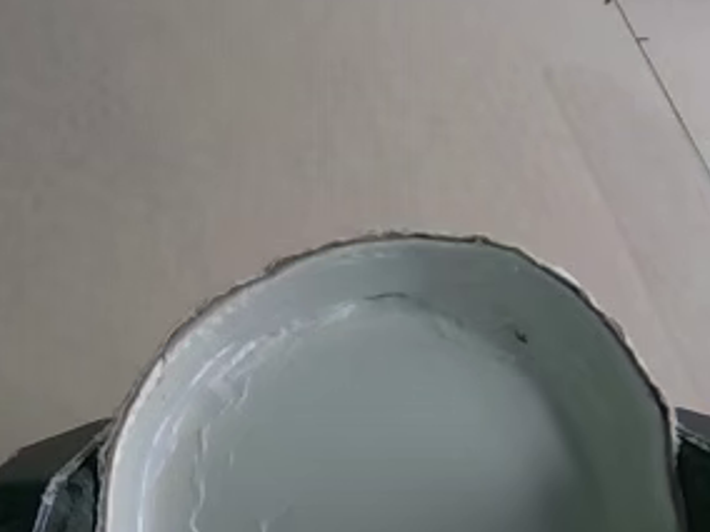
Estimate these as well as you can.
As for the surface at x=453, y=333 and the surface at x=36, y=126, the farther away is the surface at x=36, y=126.
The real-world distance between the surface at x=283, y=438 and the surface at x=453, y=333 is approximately 20 mm.
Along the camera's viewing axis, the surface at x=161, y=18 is 355 mm out.
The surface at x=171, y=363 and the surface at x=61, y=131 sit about 253 mm from each other.
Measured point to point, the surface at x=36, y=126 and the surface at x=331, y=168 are 100 mm apart.
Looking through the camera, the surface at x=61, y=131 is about 324 mm away.
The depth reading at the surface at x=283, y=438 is 91 mm.
